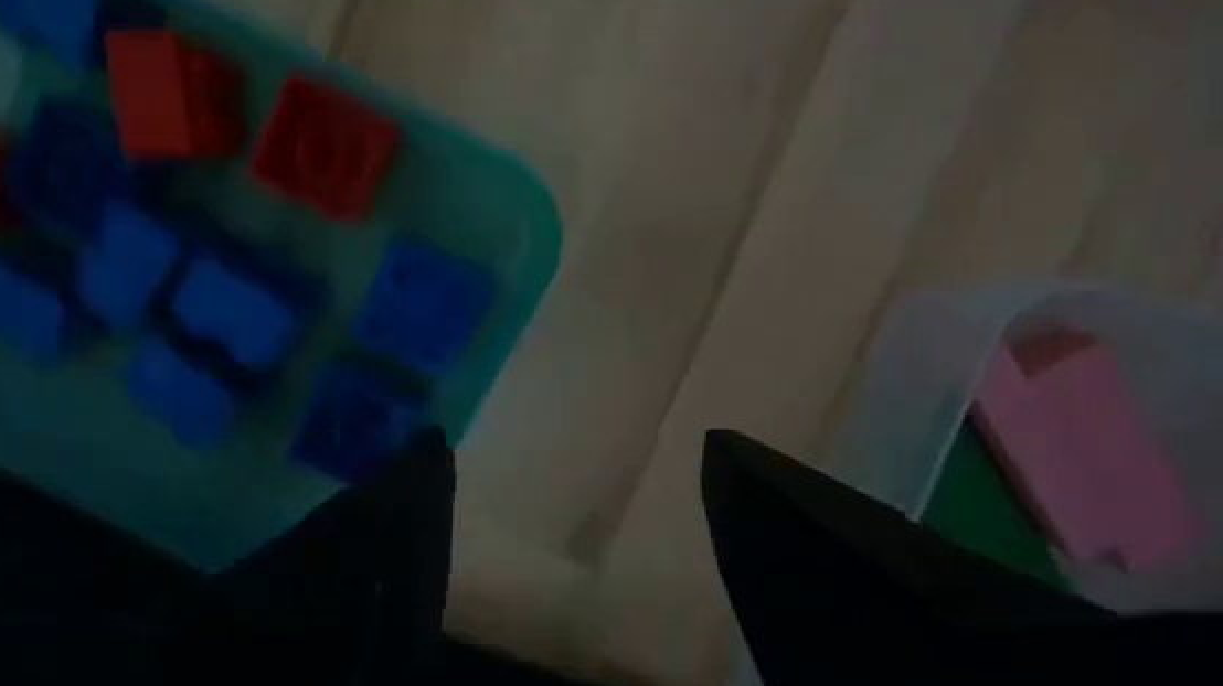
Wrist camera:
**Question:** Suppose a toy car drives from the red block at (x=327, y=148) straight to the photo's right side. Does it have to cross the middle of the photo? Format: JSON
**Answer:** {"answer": "yes"}

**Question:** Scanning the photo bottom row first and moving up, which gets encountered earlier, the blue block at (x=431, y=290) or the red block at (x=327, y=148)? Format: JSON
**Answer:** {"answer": "the blue block"}

